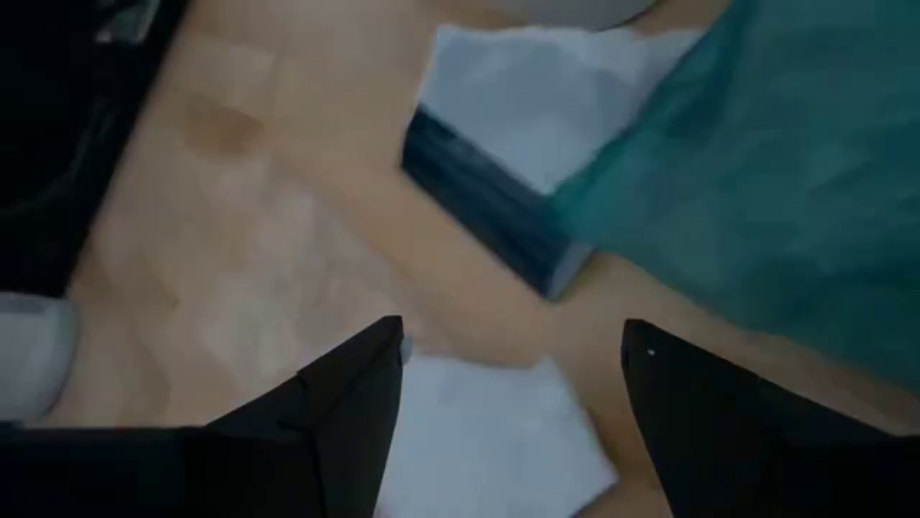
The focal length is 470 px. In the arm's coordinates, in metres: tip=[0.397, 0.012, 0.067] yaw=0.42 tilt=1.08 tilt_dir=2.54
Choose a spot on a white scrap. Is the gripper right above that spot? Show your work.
White scrap: pixel (489, 430)
Going straight down, the gripper lands at: (607, 372)
Offset right in the image ≈ -0.043 m
Offset up in the image ≈ -0.013 m
Image right, in the arm's axes = (cos(yaw), sin(yaw)) = (cos(0.42), sin(0.42)) = (0.913, 0.408)
Image up, in the arm's axes = (-sin(yaw), cos(yaw)) = (-0.408, 0.913)
Move = offset right × image right + offset up × image up = -0.043 × (0.913, 0.408) + (-0.013) × (-0.408, 0.913) = (-0.034, -0.029) m
New position = tip + move = (0.397, 0.012) + (-0.034, -0.029) = (0.363, -0.017) m
Distance to move = √((-0.034)² + (-0.029)²) = 0.045 m
Lined up (within 0.02 m)? 0.045 ≥ 0.02, so no
